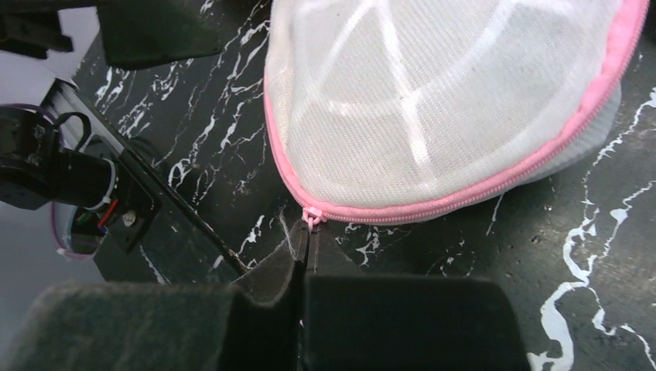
What's the distance between the surface at x=531, y=29 and the surface at x=210, y=77?
a: 13.9 inches
b: 9.5 inches
c: 20.4 inches
d: 30.0 inches
Answer:
a
what depth is the surface at x=531, y=29 at
a: 16.4 inches
b: 3.9 inches
c: 8.0 inches
Answer:
b
Tell me if the surface at x=398, y=133 is beyond 2.1 inches from the camera.
a: Yes
b: No
Answer:
a
Is it the surface at x=210, y=77 or the surface at x=510, y=264 that's closer to the camera?
a: the surface at x=210, y=77
b: the surface at x=510, y=264
Answer:
b
Tell me how far into the scene the surface at x=370, y=212 sits, measured from the camera.
a: 10.0 inches
b: 4.8 inches
Answer:
b
The surface at x=572, y=186: less than 11 inches from camera?
a: No
b: Yes
Answer:
b
